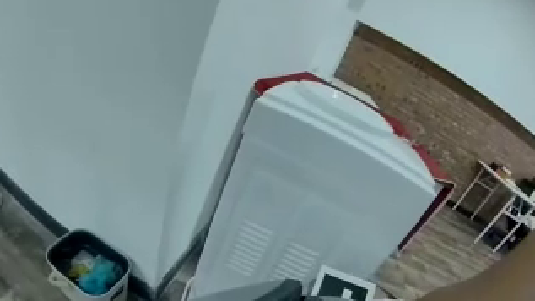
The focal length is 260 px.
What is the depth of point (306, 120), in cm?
32.1
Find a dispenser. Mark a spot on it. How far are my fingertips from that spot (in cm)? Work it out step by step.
Where the fingertips would meet: at (317, 290), depth ≈ 11.0 cm
Dispenser: at (323, 188), depth ≈ 34.9 cm
Forward = object depth − fingertip depth = 34.9 − 11.0 = 23.9 cm
Right of the fingertips ≈ 2.4 cm
Down from the fingertips ≈ -3.2 cm
Distance = √(forward² + right² + down²) = √(23.9² + 2.4² + (-3.2)²) = 24.2 cm
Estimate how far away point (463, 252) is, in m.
2.17
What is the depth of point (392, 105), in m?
2.73
